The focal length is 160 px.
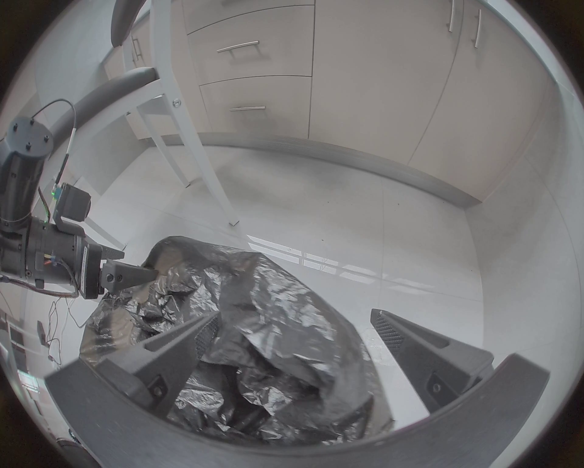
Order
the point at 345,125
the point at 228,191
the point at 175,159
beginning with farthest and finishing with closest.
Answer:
the point at 175,159 > the point at 228,191 > the point at 345,125

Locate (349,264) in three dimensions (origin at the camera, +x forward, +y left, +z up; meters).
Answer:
(0.410, -0.156, -0.080)

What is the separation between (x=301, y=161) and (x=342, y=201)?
27.0 cm

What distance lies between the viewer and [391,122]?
1.231ft

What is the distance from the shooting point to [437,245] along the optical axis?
0.432m

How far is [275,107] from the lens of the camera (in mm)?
458

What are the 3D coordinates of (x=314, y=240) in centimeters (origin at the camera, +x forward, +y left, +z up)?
(44.8, -6.5, -1.6)

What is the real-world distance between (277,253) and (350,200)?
31.1 centimetres

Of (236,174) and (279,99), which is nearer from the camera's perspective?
(279,99)

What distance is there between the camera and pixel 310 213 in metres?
0.497

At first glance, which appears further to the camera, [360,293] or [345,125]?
[345,125]

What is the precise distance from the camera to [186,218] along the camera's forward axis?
49.5cm

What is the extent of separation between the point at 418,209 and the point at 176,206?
94.6 cm

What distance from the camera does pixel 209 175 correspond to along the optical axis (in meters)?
0.308

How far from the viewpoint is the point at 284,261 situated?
0.416 meters

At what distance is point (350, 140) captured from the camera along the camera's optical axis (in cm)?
48.1

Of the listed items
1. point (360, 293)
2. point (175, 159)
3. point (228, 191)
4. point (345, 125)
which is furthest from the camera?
point (175, 159)

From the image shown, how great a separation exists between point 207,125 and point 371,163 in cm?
74.5

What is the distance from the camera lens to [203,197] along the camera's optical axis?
544mm

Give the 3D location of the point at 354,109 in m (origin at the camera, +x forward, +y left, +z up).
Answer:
(0.388, -0.193, 0.387)

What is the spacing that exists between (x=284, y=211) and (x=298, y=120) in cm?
33.1

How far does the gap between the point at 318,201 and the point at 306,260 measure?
21.7cm
